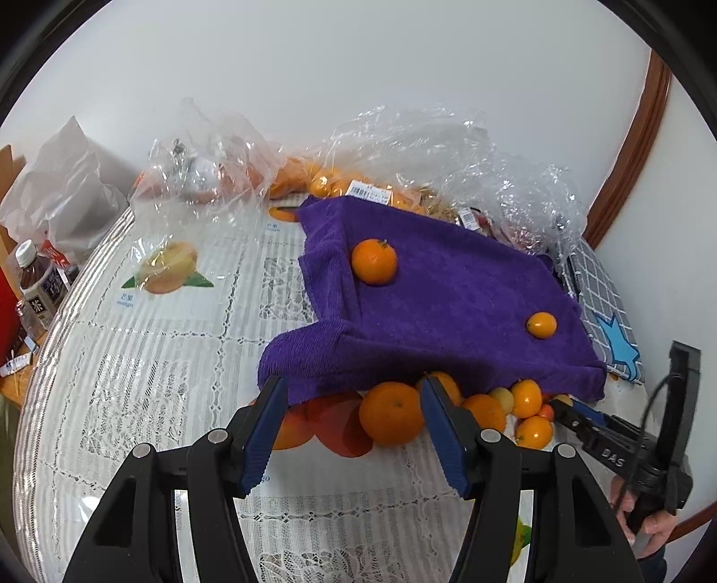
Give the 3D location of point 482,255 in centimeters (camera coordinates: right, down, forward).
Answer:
(17.9, -7.7, 34.7)

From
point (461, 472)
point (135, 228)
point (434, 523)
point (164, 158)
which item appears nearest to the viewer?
point (461, 472)

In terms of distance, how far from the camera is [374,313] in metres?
0.234

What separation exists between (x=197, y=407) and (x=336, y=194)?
0.991 ft

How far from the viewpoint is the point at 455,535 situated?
0.125 metres

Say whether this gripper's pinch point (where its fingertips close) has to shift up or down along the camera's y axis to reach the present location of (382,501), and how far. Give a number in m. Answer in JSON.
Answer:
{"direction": "down", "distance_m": 0.079}

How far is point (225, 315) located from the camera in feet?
0.640

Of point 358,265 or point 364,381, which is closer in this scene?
point 364,381

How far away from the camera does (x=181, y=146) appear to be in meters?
0.217

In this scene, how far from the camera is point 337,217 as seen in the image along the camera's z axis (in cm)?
26.4

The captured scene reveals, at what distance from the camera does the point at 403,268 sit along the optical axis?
0.948 feet

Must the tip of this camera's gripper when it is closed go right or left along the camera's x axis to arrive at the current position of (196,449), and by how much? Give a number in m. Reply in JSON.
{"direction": "left", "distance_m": 0.044}

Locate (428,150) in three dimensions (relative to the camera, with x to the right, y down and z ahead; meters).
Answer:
(0.115, -0.249, 0.364)

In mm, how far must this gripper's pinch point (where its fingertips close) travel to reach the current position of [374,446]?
61

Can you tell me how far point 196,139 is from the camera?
0.223 m

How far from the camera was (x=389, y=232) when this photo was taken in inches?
12.31

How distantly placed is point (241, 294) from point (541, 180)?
0.431 metres

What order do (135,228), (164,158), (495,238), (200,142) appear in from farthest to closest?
1. (495,238)
2. (200,142)
3. (164,158)
4. (135,228)

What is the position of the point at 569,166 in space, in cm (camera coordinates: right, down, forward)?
(49.7, -33.5, 42.1)

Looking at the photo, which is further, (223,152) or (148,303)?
(223,152)

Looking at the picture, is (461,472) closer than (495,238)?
Yes

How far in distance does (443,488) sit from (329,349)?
122mm

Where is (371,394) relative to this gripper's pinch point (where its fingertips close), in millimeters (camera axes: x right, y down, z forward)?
(11, 16, 32)

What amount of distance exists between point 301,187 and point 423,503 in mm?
379

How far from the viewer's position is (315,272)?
209 mm

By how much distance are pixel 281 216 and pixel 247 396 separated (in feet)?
0.711

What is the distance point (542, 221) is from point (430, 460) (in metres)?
0.416
